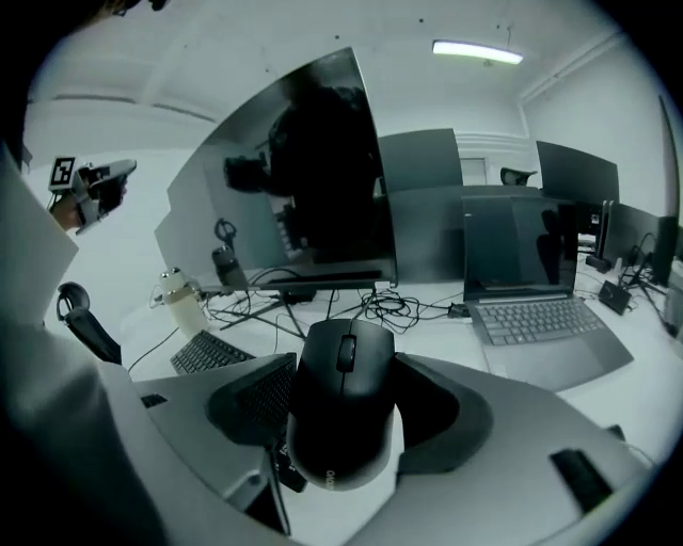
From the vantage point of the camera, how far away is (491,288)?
1.031ft

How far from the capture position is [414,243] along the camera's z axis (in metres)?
0.419

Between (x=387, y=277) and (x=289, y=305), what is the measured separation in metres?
0.345

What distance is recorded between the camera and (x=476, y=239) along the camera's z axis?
32.4 centimetres

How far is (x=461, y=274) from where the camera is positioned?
0.399m

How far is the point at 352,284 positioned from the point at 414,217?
0.868ft

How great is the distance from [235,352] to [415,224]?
0.525m

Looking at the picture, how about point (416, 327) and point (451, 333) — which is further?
point (416, 327)

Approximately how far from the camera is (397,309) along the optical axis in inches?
14.39

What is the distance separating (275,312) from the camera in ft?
1.490

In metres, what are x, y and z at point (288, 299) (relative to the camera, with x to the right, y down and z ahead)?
(-0.183, 0.085, 0.510)

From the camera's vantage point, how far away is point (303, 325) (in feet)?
1.258

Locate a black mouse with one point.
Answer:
(344, 398)

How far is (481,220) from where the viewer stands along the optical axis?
0.307m

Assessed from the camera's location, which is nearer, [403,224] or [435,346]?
[435,346]

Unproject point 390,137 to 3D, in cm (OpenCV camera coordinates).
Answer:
(15.5, -46.4, 44.1)

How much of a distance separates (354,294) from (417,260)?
0.677 ft

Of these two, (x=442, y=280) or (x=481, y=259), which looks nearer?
(x=481, y=259)
